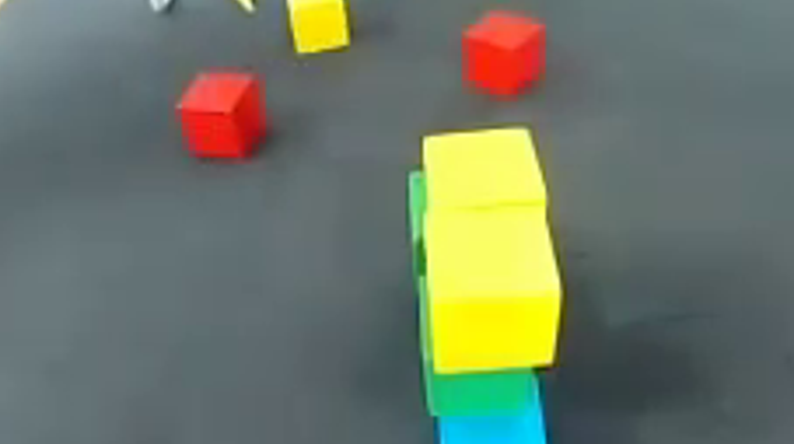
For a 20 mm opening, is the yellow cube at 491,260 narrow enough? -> nope
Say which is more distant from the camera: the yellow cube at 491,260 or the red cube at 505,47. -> red cube
